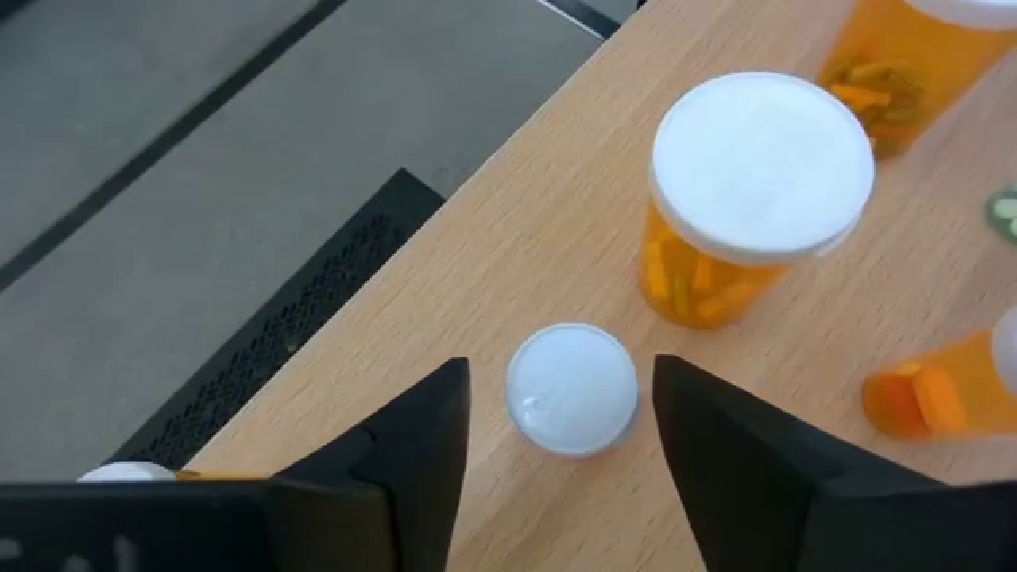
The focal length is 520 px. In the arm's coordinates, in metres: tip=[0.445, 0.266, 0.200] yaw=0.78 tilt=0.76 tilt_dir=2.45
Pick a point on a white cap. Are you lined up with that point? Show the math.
White cap: at (569, 388)
Where the gripper would land if it went straight down: (561, 380)
Offset right in the picture ≈ 0.002 m
Offset up in the picture ≈ -0.004 m
Picture right, in the arm's axes = (cos(yaw), sin(yaw)) = (cos(0.78), sin(0.78)) = (0.711, 0.703)
Picture up, in the arm's axes = (-sin(yaw), cos(yaw)) = (-0.703, 0.711)
Move = offset right × picture right + offset up × picture up = 0.002 × (0.711, 0.703) + (-0.004) × (-0.703, 0.711) = (0.004, -0.001) m
Goal = tip + move = (0.445, 0.266) + (0.004, -0.001) = (0.449, 0.265) m
Length of the move = √(0.004² + (-0.001)²) = 0.004 m
Lined up (within 0.02 m)? 0.004 < 0.02, so yes
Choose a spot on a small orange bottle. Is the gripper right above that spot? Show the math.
Small orange bottle: at (944, 396)
Where the gripper would land if it went straight down: (561, 380)
Offset right in the picture ≈ 0.089 m
Offset up in the picture ≈ -0.001 m
Picture right, in the arm's axes = (cos(yaw), sin(yaw)) = (cos(0.78), sin(0.78)) = (0.711, 0.703)
Picture up, in the arm's axes = (-sin(yaw), cos(yaw)) = (-0.703, 0.711)
Move = offset right × picture right + offset up × picture up = 0.089 × (0.711, 0.703) + (-0.001) × (-0.703, 0.711) = (0.064, 0.062) m
Goal = tip + move = (0.445, 0.266) + (0.064, 0.062) = (0.509, 0.328) m
Length of the move = √(0.064² + 0.062²) = 0.089 m
Lined up (within 0.02 m)? 0.089 ≥ 0.02, so no
